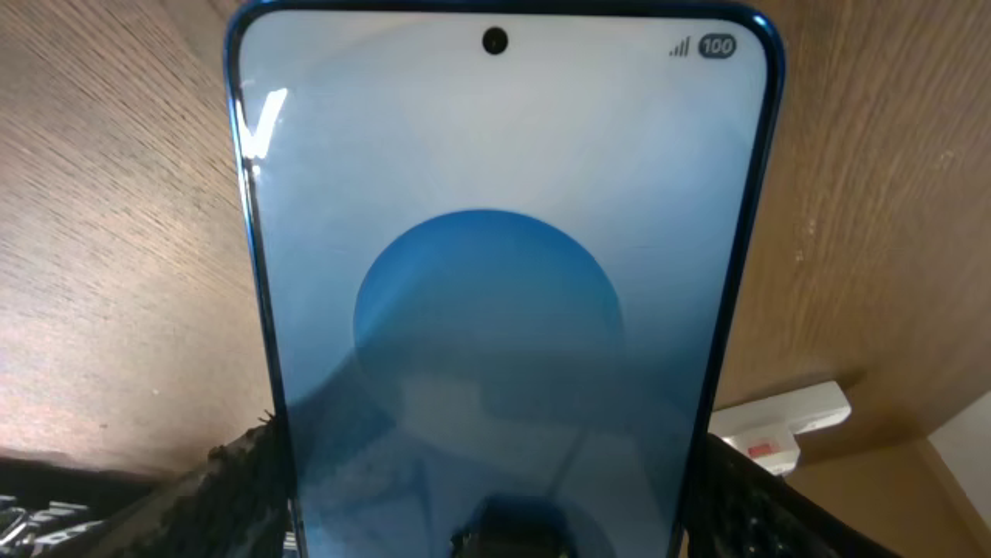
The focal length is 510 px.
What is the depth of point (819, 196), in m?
0.22
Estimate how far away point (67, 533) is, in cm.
37.8
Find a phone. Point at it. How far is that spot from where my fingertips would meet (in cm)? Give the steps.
Where the fingertips would meet: at (491, 458), depth ≈ 9.5 cm
Phone: at (504, 152), depth ≈ 6.3 cm
Ahead = object depth - fingertip depth = 6.3 - 9.5 = -3.2 cm
Right of the fingertips ≈ 0.2 cm
Down from the fingertips ≈ -5.0 cm
Total distance = √(ahead² + right² + down²) = √((-3.2)² + 0.2² + (-5.0)²) = 5.9 cm
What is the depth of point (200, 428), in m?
0.32
